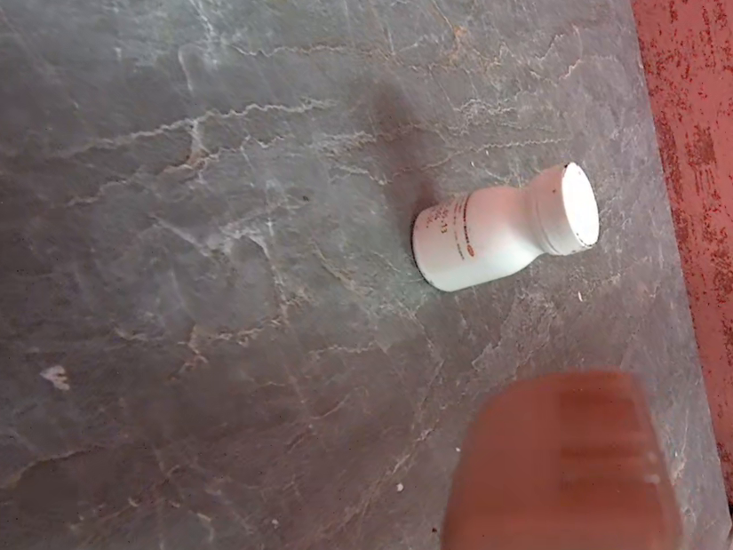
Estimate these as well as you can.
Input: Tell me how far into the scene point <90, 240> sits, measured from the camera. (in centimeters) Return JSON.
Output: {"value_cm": 17.6}
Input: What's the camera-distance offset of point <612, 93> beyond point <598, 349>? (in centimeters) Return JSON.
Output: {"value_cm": 11.6}
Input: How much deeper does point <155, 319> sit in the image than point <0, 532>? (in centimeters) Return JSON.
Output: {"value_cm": 3.4}
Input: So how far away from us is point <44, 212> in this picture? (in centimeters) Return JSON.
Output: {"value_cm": 17.1}
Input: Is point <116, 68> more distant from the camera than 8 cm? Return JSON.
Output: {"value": true}
